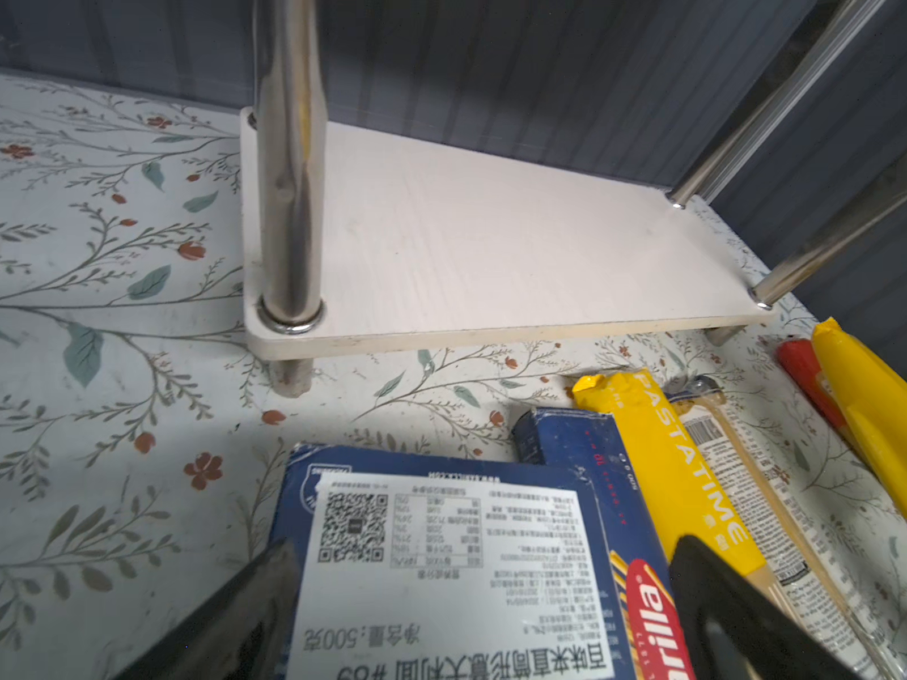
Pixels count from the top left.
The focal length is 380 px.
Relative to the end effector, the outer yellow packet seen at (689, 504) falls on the right.
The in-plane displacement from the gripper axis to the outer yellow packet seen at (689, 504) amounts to 14.5 cm to the right and 12.6 cm down.
